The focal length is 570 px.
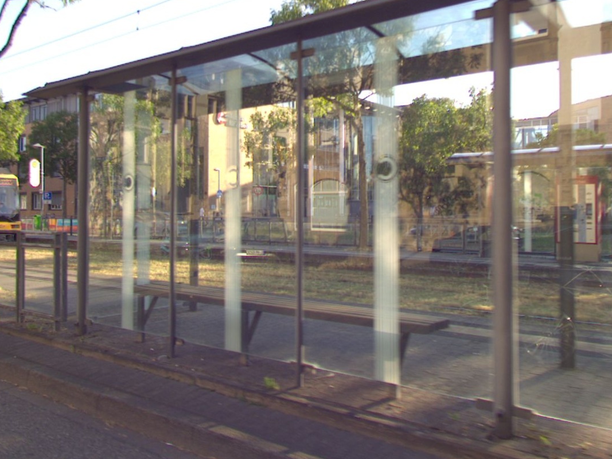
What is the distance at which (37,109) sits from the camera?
63965 millimetres

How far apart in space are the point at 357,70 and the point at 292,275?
850 cm

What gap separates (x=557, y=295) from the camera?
10.2 m

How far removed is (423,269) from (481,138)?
13642 millimetres

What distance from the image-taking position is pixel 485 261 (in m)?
13.2

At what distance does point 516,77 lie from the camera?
2.98 m

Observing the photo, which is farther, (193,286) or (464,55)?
(193,286)

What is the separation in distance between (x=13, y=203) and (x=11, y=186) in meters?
1.49

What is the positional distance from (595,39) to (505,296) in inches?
249

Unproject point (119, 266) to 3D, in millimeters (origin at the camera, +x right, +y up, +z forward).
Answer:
(-5076, -969, 15607)

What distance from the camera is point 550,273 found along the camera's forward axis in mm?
11637

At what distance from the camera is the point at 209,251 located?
17565 millimetres

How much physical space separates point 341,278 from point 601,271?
5.13 metres

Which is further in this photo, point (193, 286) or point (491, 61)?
point (193, 286)

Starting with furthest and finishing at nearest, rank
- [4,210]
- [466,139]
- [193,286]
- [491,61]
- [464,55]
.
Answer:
[466,139] → [4,210] → [193,286] → [464,55] → [491,61]

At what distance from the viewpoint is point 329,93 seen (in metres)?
5.84

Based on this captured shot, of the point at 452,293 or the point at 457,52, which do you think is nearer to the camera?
the point at 457,52

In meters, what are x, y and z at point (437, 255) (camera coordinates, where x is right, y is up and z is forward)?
(3.64, -0.67, 15.92)

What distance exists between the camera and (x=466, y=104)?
25.2m

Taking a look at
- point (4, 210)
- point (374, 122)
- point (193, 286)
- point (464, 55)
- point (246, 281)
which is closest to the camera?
point (374, 122)

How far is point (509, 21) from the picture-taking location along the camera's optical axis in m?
2.93

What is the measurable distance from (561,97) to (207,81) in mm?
3918

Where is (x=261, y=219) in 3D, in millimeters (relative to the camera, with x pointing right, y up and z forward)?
(-4586, 1021, 58730)
